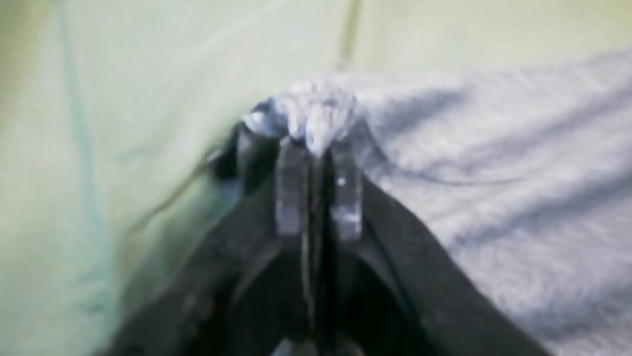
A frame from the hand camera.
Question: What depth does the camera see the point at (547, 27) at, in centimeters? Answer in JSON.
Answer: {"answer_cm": 25.9}

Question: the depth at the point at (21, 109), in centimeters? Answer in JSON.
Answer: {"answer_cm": 21.4}

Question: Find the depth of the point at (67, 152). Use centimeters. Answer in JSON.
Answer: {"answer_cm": 20.8}

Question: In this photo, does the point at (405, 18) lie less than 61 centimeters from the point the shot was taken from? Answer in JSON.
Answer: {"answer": true}

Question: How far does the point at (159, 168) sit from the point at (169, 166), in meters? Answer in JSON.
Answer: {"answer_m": 0.005}

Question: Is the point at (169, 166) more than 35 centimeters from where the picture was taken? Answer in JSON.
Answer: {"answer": false}

